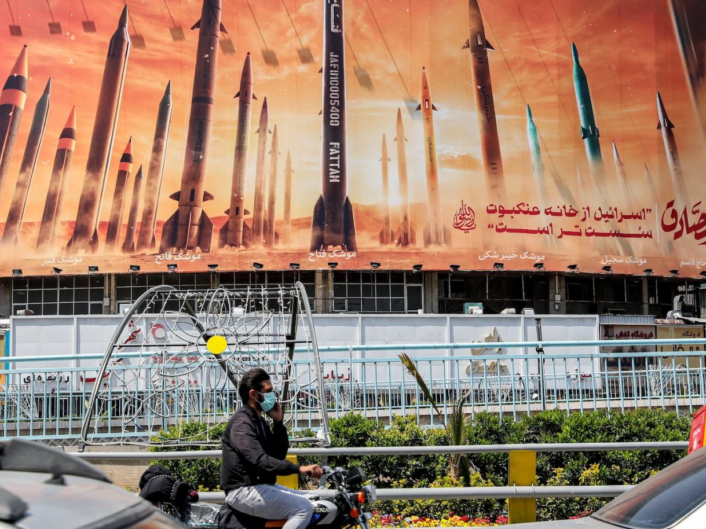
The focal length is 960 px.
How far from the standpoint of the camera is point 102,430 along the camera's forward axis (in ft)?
44.5

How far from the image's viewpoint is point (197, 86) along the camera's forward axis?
1263 inches

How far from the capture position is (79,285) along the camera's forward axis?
33.3 m

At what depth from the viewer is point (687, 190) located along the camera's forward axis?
3591 centimetres

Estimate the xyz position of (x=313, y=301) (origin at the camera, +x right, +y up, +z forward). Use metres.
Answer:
(-1.31, -1.22, 31.90)

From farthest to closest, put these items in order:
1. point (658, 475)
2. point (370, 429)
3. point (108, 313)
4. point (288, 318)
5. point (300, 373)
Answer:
point (108, 313) > point (288, 318) > point (300, 373) > point (370, 429) > point (658, 475)

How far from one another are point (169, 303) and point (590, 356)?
53.1 feet

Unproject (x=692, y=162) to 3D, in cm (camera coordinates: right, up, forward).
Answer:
(1275, 384, 3616)

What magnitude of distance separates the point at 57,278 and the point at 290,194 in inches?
353

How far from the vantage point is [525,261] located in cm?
3211

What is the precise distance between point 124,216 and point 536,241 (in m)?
13.8

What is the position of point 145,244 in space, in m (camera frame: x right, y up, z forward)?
(-6.84, 0.66, 31.61)

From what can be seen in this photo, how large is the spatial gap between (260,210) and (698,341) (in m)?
20.4

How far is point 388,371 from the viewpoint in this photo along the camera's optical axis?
1293 centimetres

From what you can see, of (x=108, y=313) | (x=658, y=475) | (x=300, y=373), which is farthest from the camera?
(x=108, y=313)

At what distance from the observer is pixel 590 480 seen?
9.93 m

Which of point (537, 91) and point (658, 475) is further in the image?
point (537, 91)

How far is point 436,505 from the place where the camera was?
953 centimetres

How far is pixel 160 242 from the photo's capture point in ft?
103

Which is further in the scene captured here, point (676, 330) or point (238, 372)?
point (676, 330)

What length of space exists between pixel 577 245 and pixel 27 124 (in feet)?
63.8

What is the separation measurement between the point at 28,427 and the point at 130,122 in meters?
21.0

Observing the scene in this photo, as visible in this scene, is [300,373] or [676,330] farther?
[676,330]
